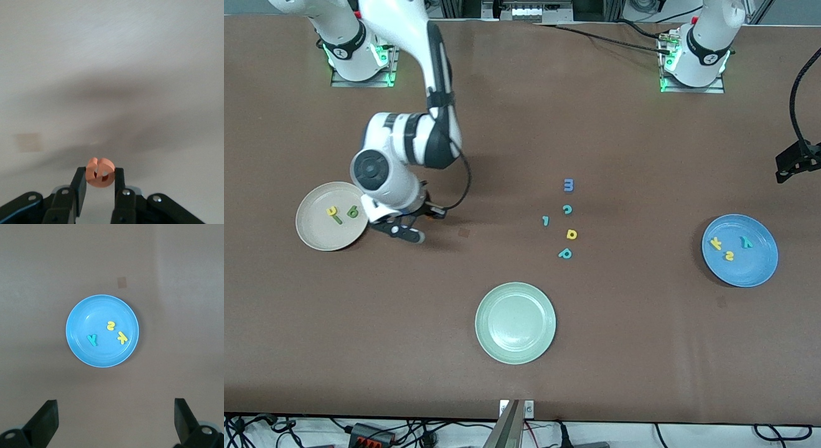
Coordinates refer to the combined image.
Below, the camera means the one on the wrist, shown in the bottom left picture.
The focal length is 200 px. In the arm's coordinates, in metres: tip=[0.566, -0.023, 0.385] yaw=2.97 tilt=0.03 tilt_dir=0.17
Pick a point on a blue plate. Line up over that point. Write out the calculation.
Blue plate: pixel (101, 331)
Where the gripper would land: (130, 337)
Error right in the image ≈ -0.078 m
Error up in the image ≈ 0.018 m
Image right, in the arm's axes = (cos(yaw), sin(yaw)) = (cos(2.97), sin(2.97)) = (-0.985, 0.171)
Image up, in the arm's axes = (-sin(yaw), cos(yaw)) = (-0.171, -0.985)
Move = error right × image right + error up × image up = -0.078 × (-0.985, 0.171) + 0.018 × (-0.171, -0.985) = (0.074, -0.031) m
New position = tip + move = (0.566, -0.023) + (0.074, -0.031) = (0.640, -0.054) m
Distance to move = √(0.074² + (-0.031)²) = 0.080 m
Lined up before the move (within 0.02 m)? 0.080 ≥ 0.02, so no
